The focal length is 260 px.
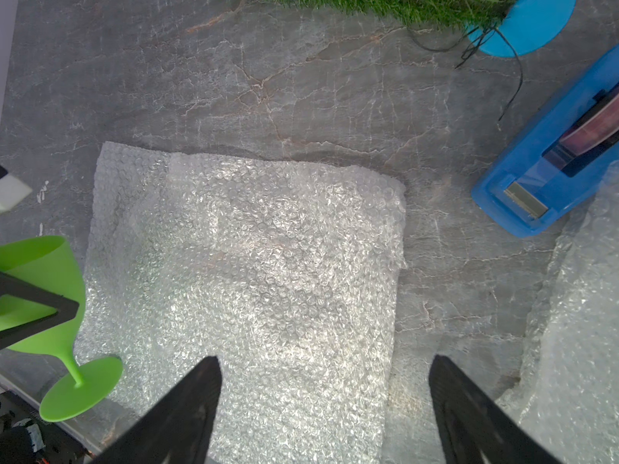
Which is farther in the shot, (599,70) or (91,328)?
(91,328)

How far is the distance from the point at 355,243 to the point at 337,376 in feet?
0.386

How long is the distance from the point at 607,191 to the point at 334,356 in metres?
0.225

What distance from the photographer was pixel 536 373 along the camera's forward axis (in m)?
0.183

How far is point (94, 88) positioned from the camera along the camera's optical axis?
1.258 ft

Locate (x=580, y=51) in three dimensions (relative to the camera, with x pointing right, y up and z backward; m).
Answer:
(0.202, 0.125, -0.180)

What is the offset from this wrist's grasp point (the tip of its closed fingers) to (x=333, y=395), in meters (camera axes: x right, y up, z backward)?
(0.017, -0.094, -0.150)

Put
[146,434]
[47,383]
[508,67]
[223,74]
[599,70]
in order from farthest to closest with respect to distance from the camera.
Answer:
[47,383] → [223,74] → [508,67] → [599,70] → [146,434]

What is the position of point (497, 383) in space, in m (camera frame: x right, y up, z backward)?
(0.147, -0.110, -0.199)

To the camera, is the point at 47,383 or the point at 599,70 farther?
the point at 47,383

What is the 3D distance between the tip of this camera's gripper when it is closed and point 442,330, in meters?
0.160

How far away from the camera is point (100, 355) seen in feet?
1.198

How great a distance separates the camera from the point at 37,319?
228 millimetres

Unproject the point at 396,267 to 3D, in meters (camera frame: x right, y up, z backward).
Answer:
(0.075, -0.028, -0.221)

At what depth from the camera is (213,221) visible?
0.301 meters

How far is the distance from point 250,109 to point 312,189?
11.2cm

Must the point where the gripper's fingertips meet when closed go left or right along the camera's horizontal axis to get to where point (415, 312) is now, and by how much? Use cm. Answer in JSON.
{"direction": "right", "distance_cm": 8.6}

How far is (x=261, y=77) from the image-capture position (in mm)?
281

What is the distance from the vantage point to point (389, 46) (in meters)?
0.232

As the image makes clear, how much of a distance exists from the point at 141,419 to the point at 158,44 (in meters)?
0.411

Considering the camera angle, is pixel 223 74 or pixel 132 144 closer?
pixel 223 74

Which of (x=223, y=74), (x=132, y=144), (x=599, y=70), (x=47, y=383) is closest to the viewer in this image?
(x=599, y=70)

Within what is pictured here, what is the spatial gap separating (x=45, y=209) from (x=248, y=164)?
1.197 feet

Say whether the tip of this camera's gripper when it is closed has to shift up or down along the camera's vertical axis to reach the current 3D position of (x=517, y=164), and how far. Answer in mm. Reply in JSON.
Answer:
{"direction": "up", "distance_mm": 91}

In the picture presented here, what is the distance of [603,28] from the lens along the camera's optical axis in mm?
175

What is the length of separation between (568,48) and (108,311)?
0.543 metres

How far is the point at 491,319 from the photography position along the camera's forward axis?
201 mm
